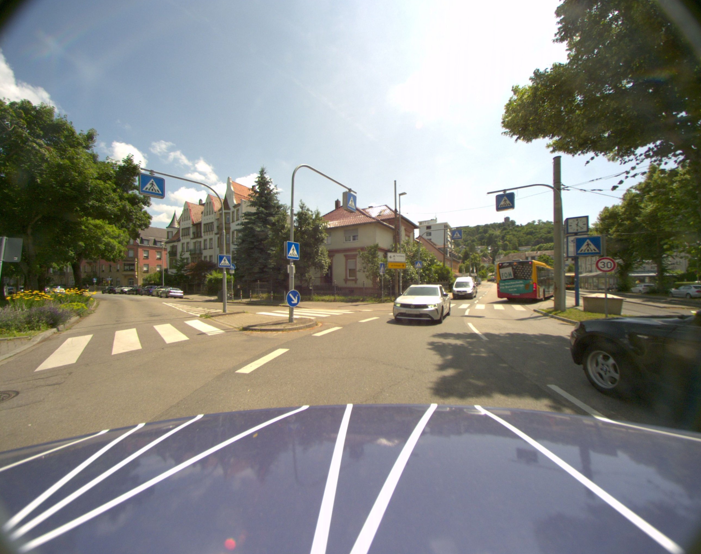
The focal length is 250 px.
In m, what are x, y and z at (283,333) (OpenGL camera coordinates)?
(-2.02, -1.73, -7.56)

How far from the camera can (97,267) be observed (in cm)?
6492

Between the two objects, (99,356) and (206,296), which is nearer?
(99,356)

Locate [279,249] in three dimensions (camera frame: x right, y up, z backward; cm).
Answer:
(-631, 246, -2242)

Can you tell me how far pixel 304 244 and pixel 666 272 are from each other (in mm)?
40465

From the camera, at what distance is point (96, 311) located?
1632cm

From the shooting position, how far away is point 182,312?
48.1 ft

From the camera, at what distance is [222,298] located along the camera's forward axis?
28465 mm

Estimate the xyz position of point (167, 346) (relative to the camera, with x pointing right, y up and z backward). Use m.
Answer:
(-4.83, -1.84, -6.59)

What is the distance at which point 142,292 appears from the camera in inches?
1453

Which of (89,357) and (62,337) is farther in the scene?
(62,337)

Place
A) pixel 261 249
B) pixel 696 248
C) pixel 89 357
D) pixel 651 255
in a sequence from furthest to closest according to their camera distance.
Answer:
1. pixel 651 255
2. pixel 261 249
3. pixel 696 248
4. pixel 89 357

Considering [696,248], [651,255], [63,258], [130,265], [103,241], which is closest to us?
[696,248]

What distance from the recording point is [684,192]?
254 inches

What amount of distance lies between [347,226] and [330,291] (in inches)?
263

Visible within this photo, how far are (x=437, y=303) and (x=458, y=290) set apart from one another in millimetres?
16557

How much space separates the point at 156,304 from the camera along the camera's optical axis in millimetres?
20213

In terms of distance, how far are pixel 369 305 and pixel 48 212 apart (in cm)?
1863

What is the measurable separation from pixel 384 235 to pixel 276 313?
15.6 meters

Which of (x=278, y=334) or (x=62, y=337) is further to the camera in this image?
(x=62, y=337)

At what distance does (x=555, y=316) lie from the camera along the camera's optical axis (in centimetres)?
1119

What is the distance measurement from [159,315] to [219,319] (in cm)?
493

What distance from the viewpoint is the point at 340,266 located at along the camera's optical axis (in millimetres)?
26208
